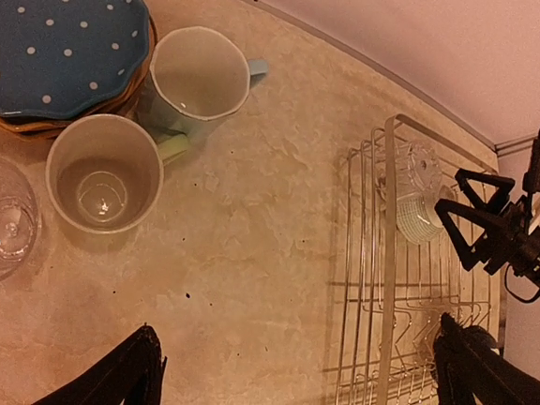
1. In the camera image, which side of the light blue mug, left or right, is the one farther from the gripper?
left
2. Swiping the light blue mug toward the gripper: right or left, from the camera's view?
right
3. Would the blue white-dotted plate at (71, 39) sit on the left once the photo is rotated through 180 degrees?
no
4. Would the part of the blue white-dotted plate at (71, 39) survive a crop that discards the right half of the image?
yes
